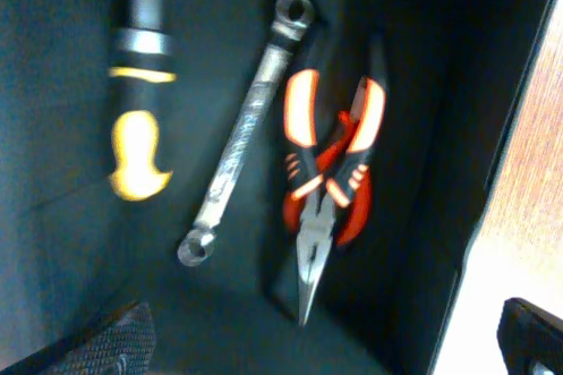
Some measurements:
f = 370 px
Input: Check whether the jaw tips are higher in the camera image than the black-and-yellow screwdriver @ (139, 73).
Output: no
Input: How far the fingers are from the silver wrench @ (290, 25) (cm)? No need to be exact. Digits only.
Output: 15
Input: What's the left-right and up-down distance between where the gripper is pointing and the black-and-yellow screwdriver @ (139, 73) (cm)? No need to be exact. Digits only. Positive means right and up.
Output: -9, +4
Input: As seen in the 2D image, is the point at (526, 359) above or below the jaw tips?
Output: below
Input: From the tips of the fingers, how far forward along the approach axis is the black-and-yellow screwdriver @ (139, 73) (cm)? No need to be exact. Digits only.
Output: 11
